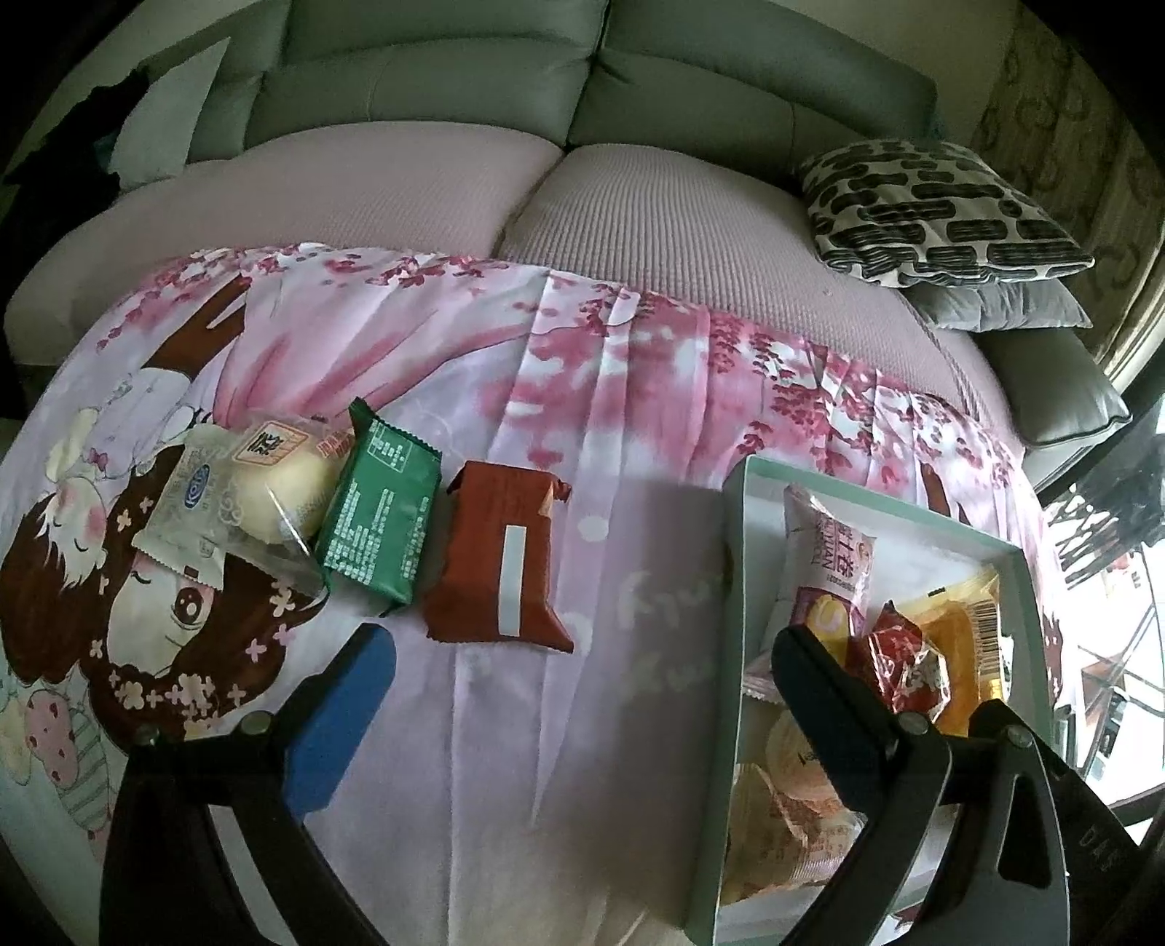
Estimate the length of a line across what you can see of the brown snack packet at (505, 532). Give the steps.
Real span: about 7.3 cm
Endpoints: (496, 641), (512, 467)
Apparent span = sqrt((512 - 496)^2 + (641 - 467)^2) = 175 px
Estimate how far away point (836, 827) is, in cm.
11.3
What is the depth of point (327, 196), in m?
0.376
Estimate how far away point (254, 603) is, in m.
0.159
